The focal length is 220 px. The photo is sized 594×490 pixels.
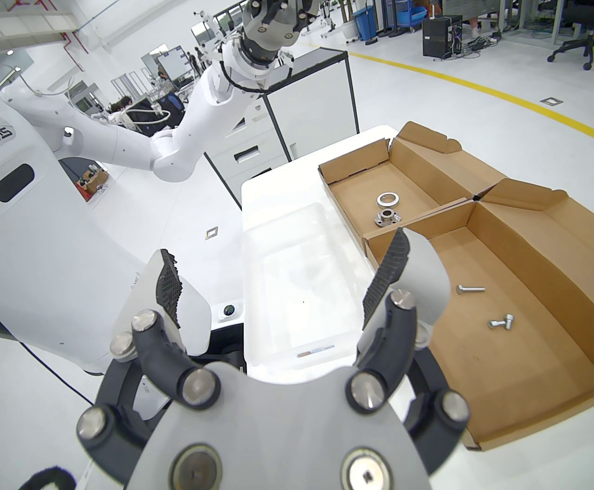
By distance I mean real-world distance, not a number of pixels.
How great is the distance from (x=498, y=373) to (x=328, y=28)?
644.8 cm

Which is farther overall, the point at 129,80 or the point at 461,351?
the point at 129,80

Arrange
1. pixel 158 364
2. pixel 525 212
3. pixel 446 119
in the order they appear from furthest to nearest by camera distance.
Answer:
pixel 446 119 > pixel 525 212 > pixel 158 364

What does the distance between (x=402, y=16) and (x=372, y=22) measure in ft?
1.723

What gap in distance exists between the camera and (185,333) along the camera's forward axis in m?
0.461

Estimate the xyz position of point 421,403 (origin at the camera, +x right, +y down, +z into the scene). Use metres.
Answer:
(0.043, 0.054, 0.067)

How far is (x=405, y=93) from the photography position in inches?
97.37

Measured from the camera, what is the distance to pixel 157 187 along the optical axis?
3.431 metres

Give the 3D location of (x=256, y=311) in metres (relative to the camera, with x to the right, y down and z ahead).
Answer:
(-0.067, 0.164, 0.484)

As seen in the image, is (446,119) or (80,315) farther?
(446,119)

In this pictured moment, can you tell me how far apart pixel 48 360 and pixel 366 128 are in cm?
362.6

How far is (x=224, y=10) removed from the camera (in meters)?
4.397

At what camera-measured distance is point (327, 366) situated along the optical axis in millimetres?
365

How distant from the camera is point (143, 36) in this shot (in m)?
4.735

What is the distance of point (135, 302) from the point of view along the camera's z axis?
0.086m

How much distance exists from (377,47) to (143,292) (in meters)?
5.674

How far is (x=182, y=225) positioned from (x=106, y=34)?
5820mm

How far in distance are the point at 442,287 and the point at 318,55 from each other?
47.50 inches

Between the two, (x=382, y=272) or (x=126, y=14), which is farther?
(x=126, y=14)

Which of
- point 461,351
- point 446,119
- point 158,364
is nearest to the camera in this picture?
point 158,364

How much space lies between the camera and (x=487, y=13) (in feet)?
8.681

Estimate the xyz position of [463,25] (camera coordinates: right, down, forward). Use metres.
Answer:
(2.693, -3.200, 2.984)

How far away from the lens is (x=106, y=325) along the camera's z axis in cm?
35.9
